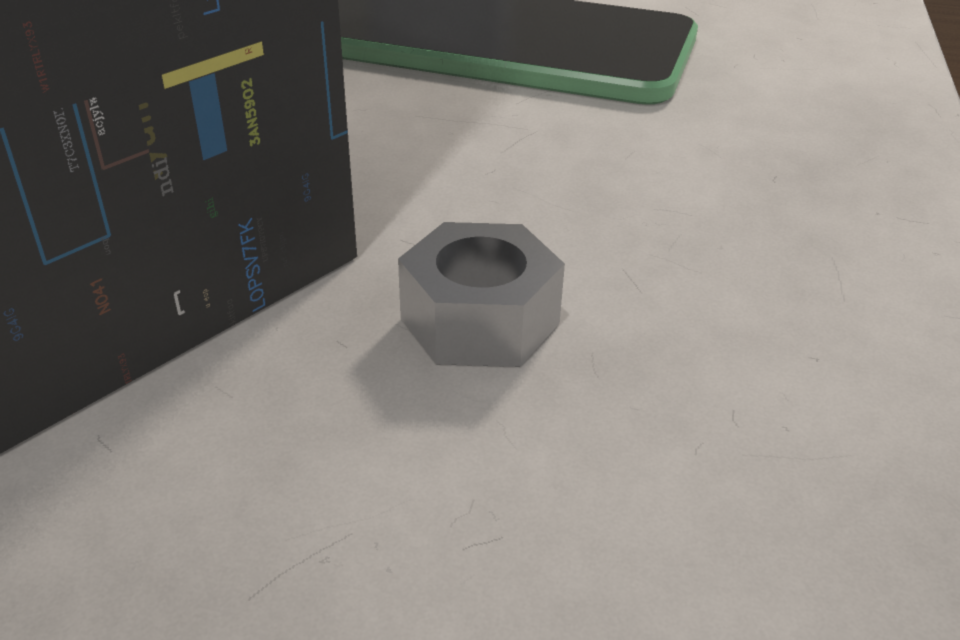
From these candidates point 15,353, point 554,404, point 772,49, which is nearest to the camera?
point 15,353

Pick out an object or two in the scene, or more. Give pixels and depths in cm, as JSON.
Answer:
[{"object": "nut", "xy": [476, 312], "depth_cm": 19.4}]

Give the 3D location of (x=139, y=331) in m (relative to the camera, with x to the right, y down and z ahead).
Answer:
(-0.071, 0.002, 0.192)

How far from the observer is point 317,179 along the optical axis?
0.698ft

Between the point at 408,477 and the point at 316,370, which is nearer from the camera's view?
the point at 408,477

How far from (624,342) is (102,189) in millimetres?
114

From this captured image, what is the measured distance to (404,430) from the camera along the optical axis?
187 millimetres

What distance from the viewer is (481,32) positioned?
34.0 centimetres

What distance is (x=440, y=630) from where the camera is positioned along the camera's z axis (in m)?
0.15

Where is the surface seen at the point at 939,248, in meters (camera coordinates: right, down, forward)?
(0.121, -0.019, 0.244)

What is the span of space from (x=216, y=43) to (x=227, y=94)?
1.1 centimetres

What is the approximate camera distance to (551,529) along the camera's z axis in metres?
0.17

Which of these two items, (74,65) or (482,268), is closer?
(74,65)

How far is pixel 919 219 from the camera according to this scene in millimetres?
256

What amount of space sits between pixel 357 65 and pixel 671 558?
0.23 metres

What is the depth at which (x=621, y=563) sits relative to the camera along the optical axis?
0.16 m

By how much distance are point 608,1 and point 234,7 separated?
252 millimetres

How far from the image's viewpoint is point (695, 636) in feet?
0.49
